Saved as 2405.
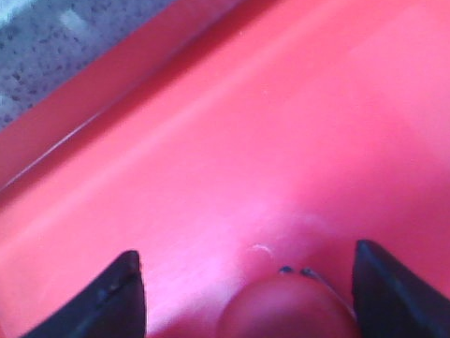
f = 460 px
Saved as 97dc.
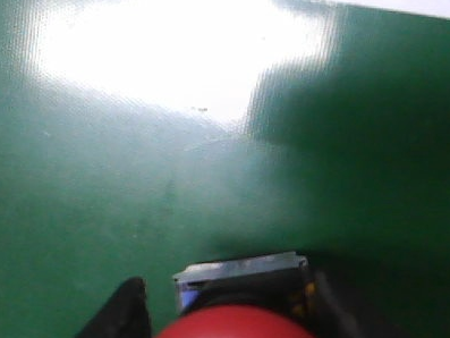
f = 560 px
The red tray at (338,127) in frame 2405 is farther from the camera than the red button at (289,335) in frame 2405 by 9.2 centimetres.
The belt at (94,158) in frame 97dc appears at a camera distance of 16.9 centimetres.
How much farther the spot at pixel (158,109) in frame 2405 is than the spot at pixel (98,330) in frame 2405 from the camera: 13.7 centimetres.
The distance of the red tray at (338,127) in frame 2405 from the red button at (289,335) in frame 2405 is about 11.3 centimetres.
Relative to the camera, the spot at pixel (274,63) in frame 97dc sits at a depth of 15.9 centimetres.
